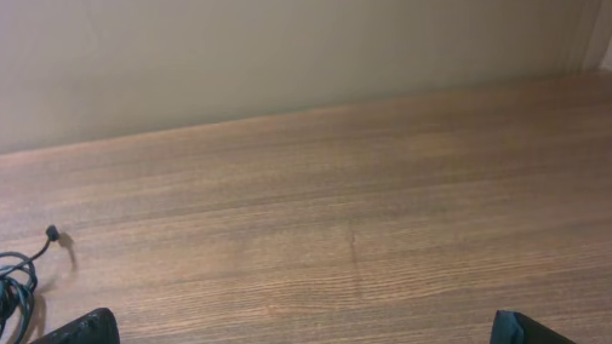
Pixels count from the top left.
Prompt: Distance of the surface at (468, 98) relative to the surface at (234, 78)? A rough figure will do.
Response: 35 centimetres

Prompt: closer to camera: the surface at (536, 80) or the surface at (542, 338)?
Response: the surface at (542, 338)

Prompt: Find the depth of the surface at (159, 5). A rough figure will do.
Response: 54 centimetres

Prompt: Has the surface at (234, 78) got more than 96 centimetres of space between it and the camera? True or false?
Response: false

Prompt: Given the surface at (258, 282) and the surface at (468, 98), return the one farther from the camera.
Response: the surface at (468, 98)

